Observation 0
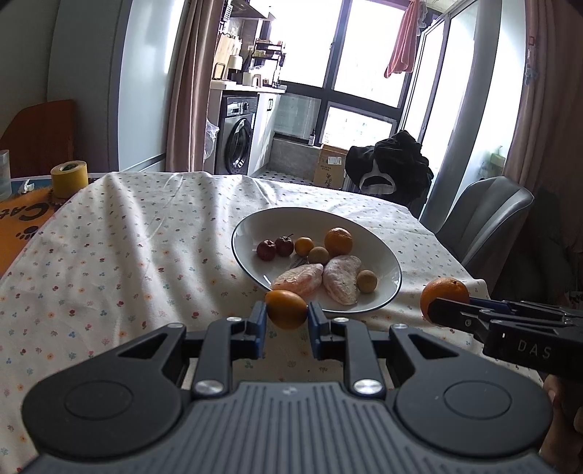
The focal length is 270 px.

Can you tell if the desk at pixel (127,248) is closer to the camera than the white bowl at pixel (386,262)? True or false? true
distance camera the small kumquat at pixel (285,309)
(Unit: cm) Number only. 13.9
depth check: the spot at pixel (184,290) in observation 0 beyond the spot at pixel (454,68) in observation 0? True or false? false
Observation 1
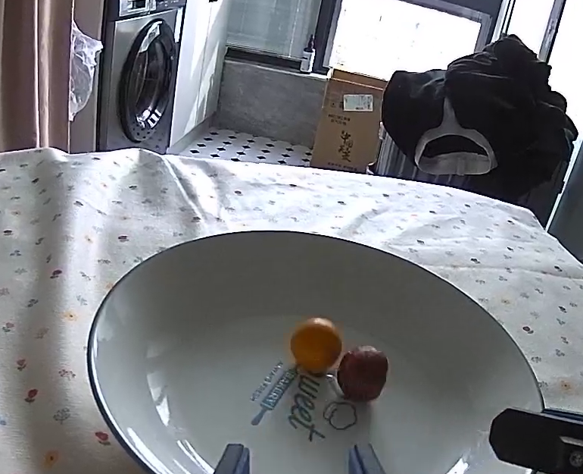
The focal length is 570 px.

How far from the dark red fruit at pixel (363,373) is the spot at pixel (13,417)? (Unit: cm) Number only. 16.1
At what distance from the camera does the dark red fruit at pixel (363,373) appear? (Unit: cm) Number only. 25.2
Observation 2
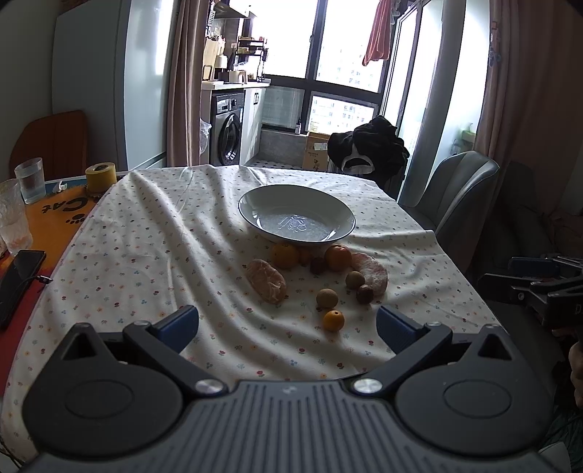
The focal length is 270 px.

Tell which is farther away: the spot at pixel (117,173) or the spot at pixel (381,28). spot at pixel (381,28)
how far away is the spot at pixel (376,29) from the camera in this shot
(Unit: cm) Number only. 165.1
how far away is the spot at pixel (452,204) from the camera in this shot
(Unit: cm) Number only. 101.4
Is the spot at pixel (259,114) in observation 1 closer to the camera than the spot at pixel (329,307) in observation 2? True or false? false
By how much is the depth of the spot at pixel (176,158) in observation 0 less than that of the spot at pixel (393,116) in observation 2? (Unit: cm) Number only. 95.5
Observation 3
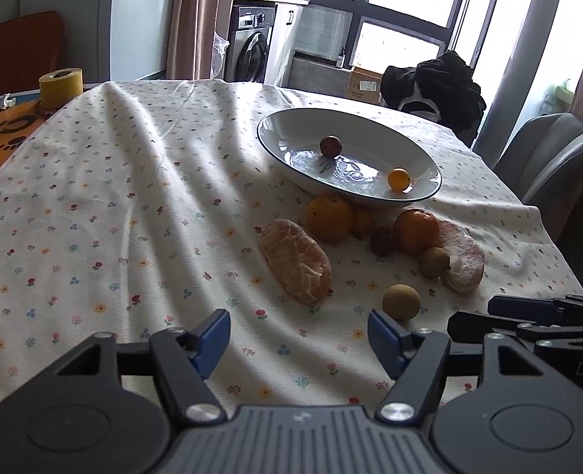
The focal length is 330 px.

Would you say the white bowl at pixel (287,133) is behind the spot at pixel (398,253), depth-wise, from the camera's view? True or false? true
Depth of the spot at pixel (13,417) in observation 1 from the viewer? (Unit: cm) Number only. 21.7
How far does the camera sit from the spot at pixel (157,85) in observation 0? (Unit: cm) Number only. 88.5
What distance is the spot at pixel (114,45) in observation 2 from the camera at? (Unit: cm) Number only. 67.4
